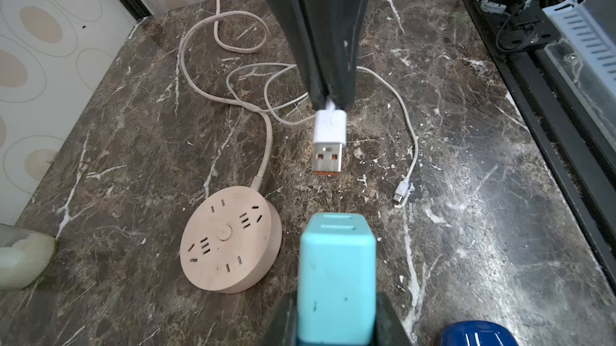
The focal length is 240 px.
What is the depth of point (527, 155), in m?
0.255
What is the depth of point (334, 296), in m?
0.078
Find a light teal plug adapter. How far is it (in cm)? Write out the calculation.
Position in the image: (335, 299)
Edge pixels: (297, 295), (375, 297)
Apparent size = sqrt((375 - 297)^2 + (297 - 295)^2) = 78 px
Real size: about 2.6 cm
Distance = focal length * real size / apparent size = 240 * 2.6 / 78 = 8.0 cm
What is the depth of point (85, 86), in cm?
50.8
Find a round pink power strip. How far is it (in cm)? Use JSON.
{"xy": [232, 234], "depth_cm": 24.8}
